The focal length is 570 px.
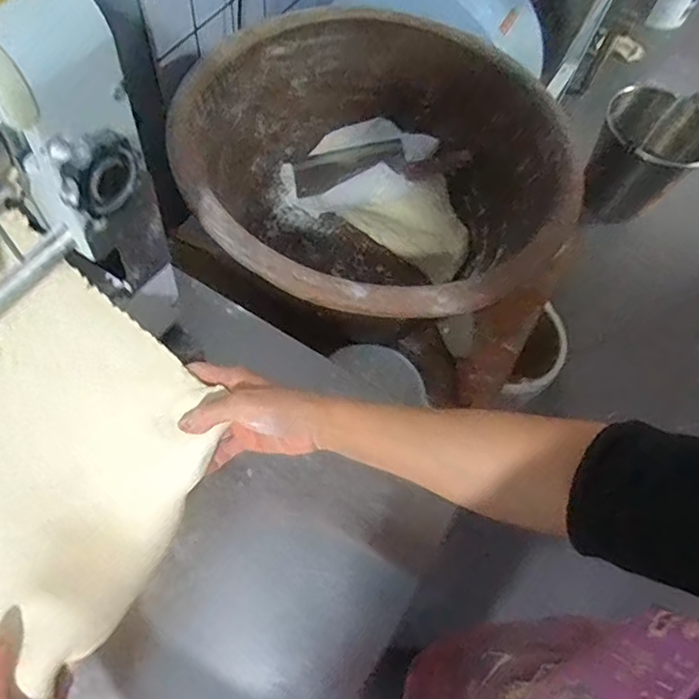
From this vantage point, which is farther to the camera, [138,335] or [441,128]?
[441,128]

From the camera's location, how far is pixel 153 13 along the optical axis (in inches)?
35.41

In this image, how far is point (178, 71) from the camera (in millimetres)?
1004

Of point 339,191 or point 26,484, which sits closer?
point 26,484

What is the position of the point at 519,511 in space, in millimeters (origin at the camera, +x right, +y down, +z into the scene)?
(128, 123, 430)

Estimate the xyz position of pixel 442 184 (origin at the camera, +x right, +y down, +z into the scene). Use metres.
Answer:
(0.178, -0.315, 1.098)

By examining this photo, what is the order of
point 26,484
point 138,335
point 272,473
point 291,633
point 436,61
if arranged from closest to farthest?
1. point 26,484
2. point 138,335
3. point 291,633
4. point 272,473
5. point 436,61

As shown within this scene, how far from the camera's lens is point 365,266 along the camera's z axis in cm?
111.0

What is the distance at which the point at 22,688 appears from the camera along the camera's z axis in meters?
0.380

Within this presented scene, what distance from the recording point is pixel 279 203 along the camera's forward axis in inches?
44.63

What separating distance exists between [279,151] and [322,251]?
0.205 m

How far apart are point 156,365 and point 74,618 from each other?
0.215 meters

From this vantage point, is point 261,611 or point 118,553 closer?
point 118,553

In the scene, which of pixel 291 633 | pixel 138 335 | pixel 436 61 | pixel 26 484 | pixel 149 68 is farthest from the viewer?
pixel 436 61

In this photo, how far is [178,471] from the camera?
1.626 ft

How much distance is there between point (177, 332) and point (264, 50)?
0.549 m

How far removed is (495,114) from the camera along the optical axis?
1.071 meters

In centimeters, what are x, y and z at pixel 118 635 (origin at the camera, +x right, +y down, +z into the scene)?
(-22.9, 28.3, 54.5)

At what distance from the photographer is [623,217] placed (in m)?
2.281

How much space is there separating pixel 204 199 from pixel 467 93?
586mm

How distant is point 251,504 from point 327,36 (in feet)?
2.736

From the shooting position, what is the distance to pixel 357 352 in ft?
3.046

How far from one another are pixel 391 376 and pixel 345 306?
251mm
